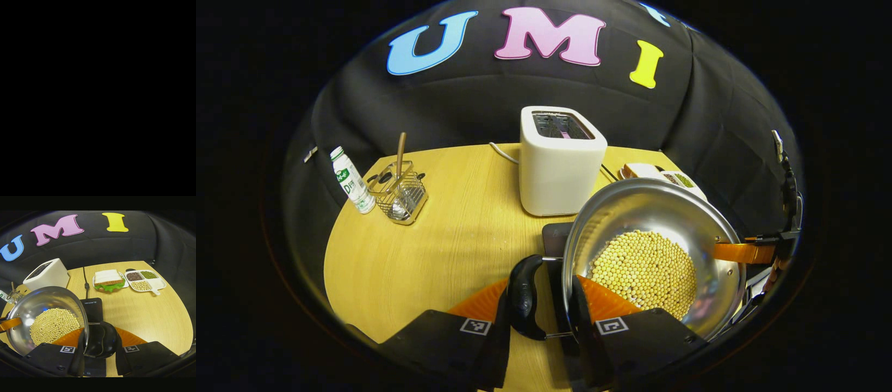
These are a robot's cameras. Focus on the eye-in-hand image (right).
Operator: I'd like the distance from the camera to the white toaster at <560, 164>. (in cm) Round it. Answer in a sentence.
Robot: Its depth is about 23 centimeters.
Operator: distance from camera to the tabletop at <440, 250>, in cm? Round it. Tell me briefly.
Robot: About 25 centimeters from the camera.
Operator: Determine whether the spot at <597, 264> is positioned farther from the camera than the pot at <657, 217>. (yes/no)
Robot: No
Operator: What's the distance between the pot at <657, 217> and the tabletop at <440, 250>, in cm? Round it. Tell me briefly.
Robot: About 36 centimeters apart.
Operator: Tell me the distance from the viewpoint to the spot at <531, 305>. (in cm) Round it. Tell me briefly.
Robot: 9 centimeters from the camera.
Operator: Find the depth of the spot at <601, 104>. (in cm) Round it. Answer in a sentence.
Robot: Its depth is about 58 centimeters.
